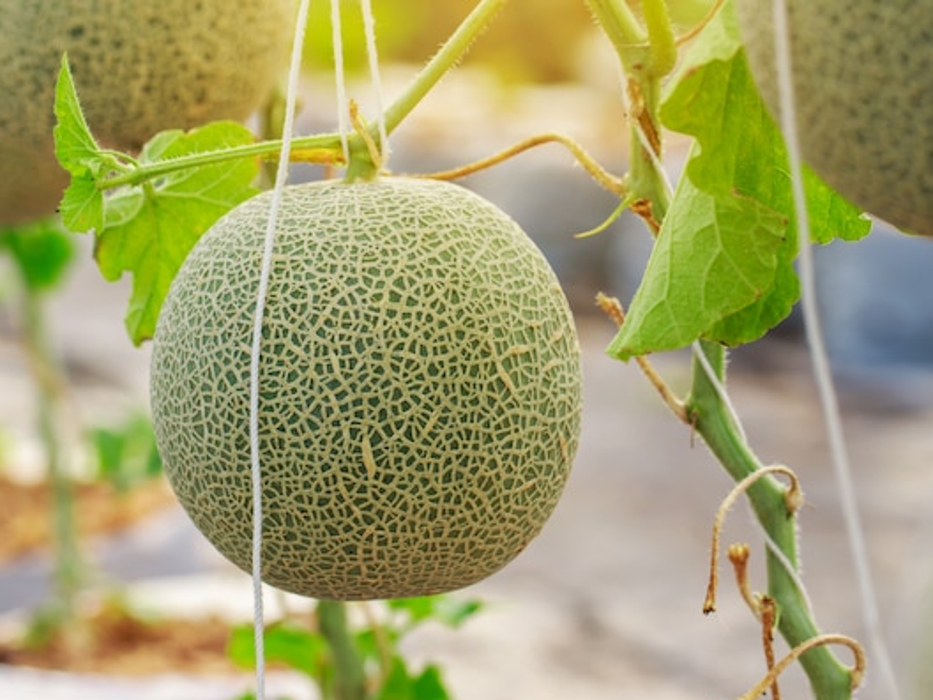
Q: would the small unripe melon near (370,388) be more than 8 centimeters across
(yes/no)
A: yes
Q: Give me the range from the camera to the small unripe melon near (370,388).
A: 66.9 centimeters
